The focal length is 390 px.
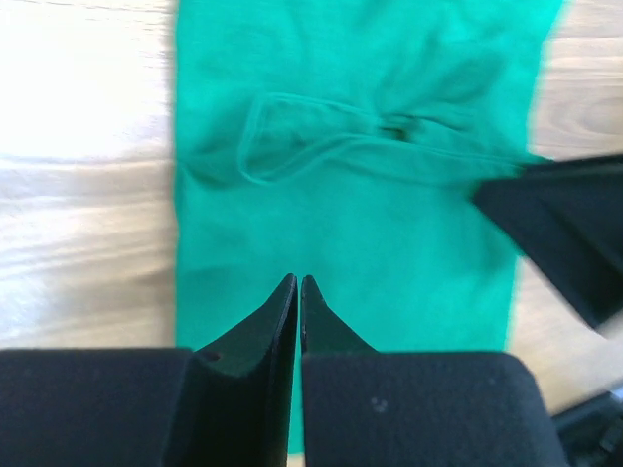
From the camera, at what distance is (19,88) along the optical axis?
5.84 inches

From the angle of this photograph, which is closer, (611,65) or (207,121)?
(207,121)

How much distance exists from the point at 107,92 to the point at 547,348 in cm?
36.1

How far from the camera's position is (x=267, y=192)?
19.3 centimetres

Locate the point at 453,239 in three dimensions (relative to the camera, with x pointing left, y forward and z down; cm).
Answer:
(-9.1, 24.9, 0.4)

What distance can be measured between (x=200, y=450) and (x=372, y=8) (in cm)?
20.8

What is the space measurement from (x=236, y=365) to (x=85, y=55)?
14.9 centimetres

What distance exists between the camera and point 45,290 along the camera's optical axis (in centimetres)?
16.4

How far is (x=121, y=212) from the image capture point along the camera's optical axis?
0.560 feet

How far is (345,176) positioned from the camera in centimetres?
21.0

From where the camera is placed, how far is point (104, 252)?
17.1 centimetres

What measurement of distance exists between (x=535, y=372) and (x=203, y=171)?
0.31 m

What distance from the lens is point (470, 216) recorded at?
0.823 feet

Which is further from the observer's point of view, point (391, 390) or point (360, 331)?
point (360, 331)

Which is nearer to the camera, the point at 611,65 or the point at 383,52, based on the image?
the point at 383,52

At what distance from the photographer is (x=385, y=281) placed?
0.758ft

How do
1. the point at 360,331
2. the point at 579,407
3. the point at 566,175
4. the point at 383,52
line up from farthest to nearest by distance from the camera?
1. the point at 579,407
2. the point at 360,331
3. the point at 383,52
4. the point at 566,175

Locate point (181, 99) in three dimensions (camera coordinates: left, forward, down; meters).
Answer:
(0.057, 0.170, -0.058)

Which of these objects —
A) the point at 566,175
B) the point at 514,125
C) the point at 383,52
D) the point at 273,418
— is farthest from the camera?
the point at 514,125

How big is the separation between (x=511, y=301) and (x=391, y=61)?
19.0 cm

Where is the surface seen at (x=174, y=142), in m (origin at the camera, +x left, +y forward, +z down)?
(0.061, 0.174, -0.041)

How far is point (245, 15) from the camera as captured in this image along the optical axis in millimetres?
169
